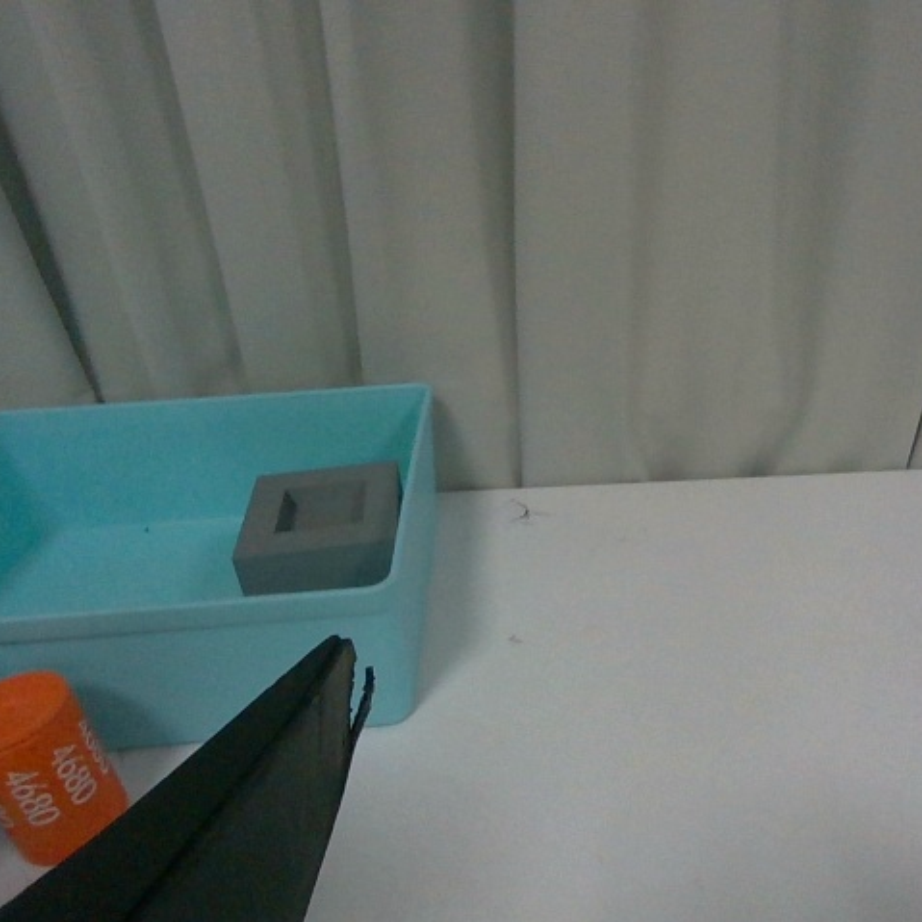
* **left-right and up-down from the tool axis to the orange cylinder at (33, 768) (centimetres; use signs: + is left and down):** (23.9, 20.3)
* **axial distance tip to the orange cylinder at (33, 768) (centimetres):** 14.0
